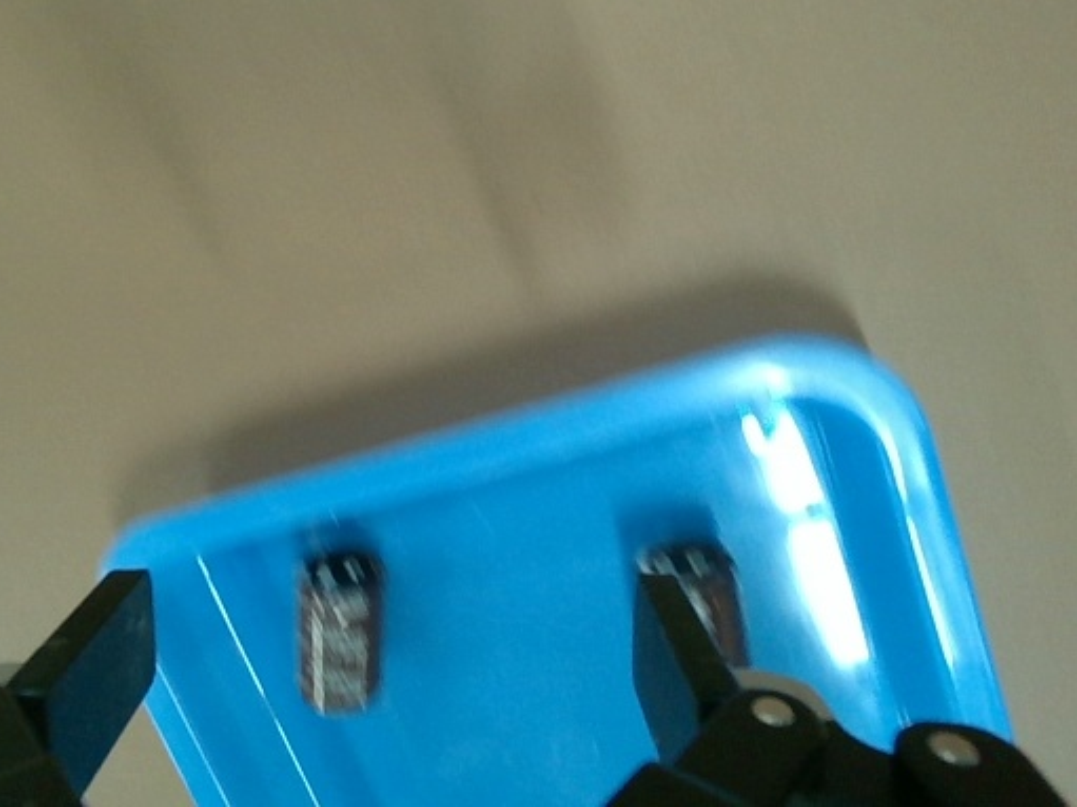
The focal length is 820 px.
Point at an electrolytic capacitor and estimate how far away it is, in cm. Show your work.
Pixel: (338, 584)
Edge pixels: (340, 553), (340, 711)
Span in pixels = 711 − 553 = 158 px
Real span ≈ 5.0 cm
Depth = focal length × real span ÷ span in pixels = 820 × 5.0 ÷ 158 = 25.9 cm
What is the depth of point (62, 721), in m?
0.115
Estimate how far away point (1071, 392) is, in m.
0.233
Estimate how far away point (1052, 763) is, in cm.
26.4
